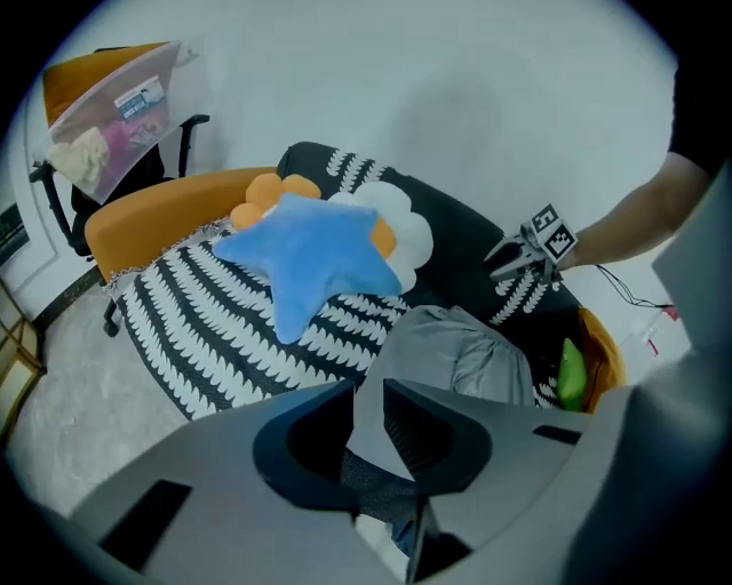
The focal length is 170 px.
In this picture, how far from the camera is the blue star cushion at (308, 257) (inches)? 10.6 inches
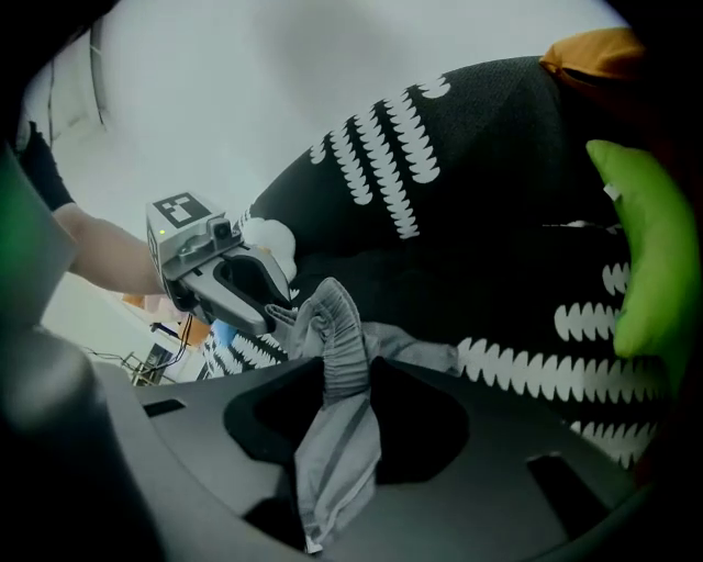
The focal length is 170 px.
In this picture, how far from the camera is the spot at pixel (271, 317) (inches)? 5.5 inches
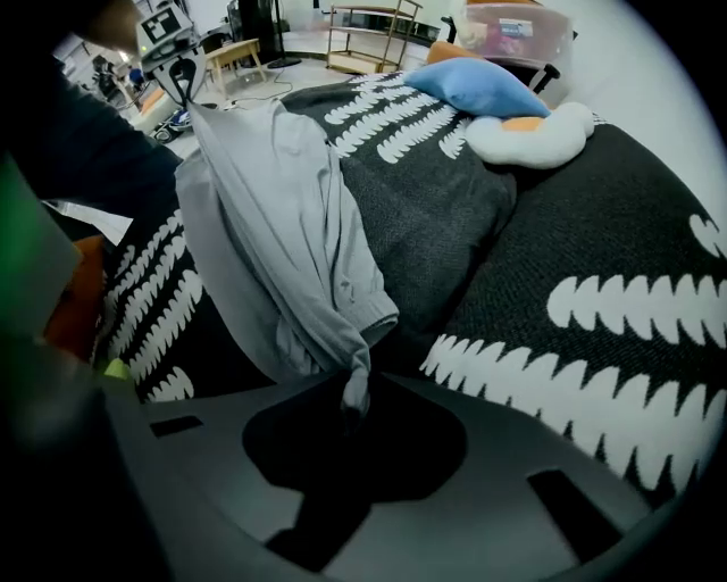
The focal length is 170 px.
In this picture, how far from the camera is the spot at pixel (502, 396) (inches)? 3.1 inches
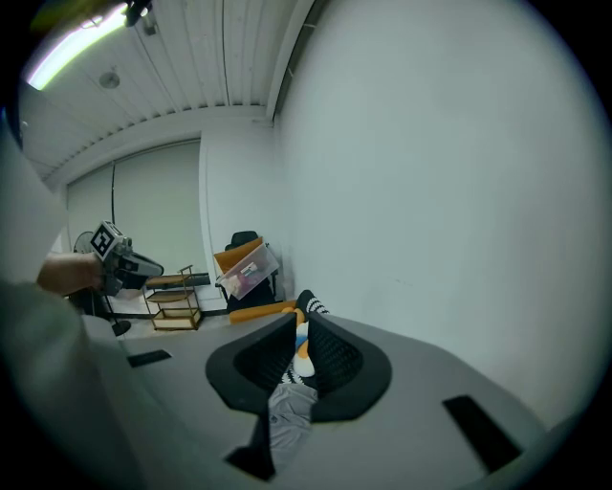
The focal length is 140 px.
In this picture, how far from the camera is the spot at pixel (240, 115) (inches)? 62.7 inches
